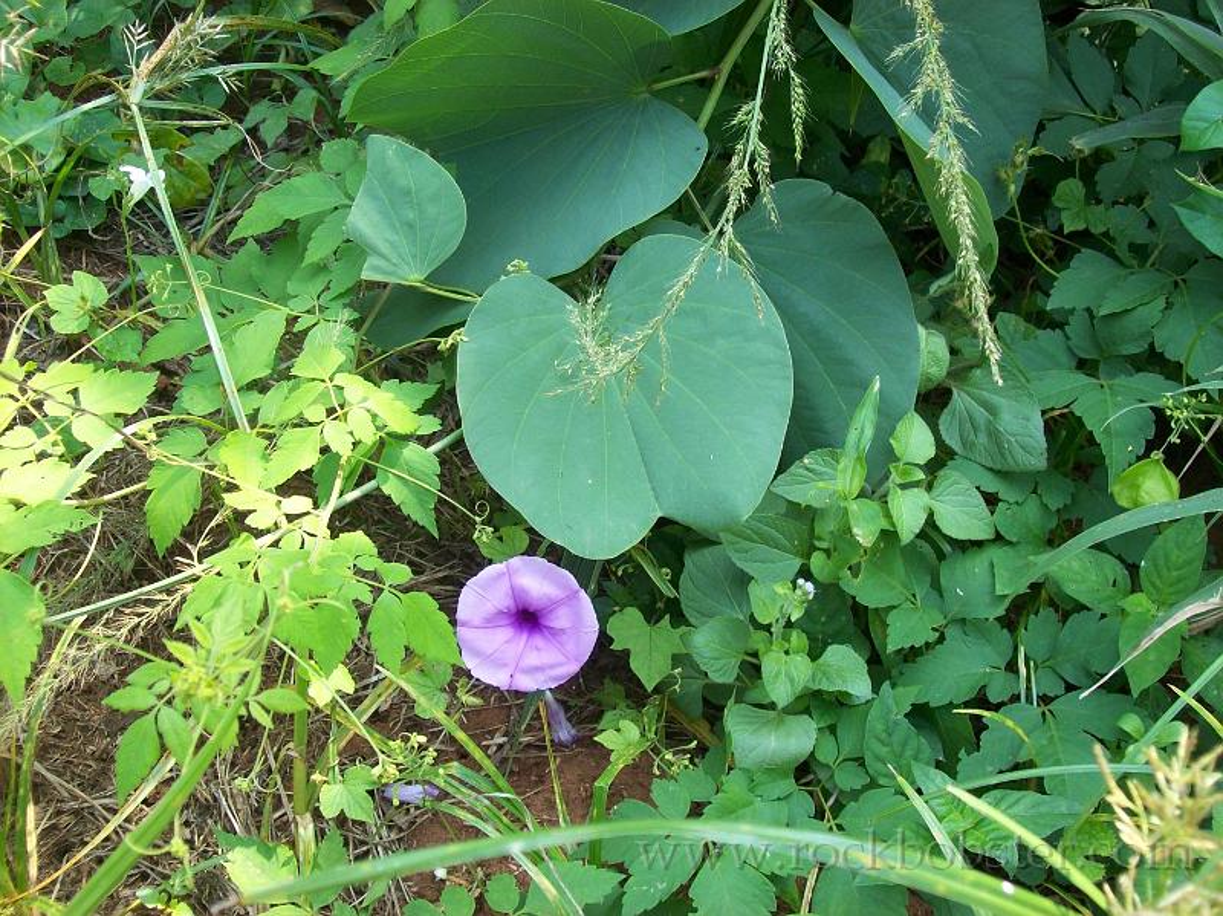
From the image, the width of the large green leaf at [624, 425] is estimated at 16 cm.
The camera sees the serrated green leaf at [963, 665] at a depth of 83 cm.
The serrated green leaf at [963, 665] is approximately 4 cm in width.
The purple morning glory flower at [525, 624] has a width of 7 cm.
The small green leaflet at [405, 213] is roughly 6 cm across.
